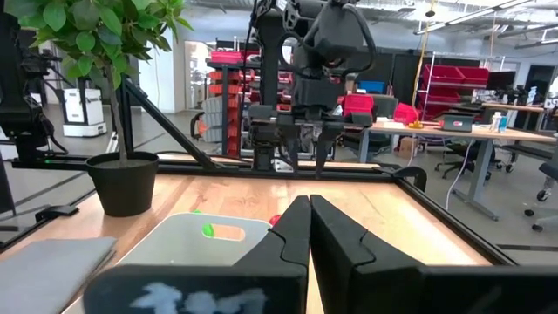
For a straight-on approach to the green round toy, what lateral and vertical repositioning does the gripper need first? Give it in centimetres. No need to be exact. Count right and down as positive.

(-10, 15)

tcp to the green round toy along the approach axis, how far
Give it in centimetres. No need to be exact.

20

